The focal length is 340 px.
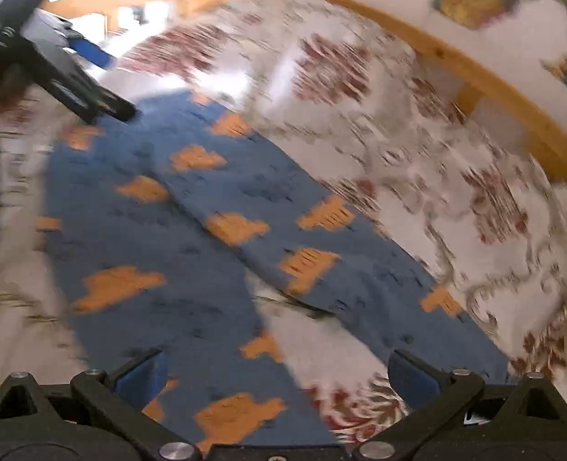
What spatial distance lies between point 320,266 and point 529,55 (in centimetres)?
70.5

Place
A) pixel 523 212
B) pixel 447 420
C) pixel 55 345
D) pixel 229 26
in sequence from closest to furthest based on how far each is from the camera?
pixel 447 420
pixel 55 345
pixel 523 212
pixel 229 26

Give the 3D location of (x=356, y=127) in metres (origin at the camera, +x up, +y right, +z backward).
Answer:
(0.172, 0.120, -0.540)

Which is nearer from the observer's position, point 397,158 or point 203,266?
point 203,266

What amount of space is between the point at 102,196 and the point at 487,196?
558 mm

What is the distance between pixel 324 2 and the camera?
0.645m

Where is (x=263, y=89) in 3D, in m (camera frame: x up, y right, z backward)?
(0.246, -0.034, -0.558)

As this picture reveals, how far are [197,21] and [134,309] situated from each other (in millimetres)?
535

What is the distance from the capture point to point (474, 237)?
18.70 inches

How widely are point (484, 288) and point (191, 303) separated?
1.289 ft

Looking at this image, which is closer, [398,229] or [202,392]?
[202,392]

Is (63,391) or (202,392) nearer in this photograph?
(63,391)

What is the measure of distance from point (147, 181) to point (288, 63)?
340mm

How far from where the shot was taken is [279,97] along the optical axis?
0.565 metres

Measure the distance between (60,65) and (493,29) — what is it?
0.825m

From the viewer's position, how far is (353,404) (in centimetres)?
29.6

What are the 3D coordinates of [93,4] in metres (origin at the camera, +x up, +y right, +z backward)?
(0.420, -0.332, -0.443)

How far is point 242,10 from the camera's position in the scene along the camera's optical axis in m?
0.599

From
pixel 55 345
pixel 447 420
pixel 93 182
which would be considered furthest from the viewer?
pixel 93 182

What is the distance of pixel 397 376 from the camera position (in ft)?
0.359

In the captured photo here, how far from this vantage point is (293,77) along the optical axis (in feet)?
1.880

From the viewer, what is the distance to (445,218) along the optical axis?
49.3 cm

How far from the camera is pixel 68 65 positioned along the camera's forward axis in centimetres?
20.7
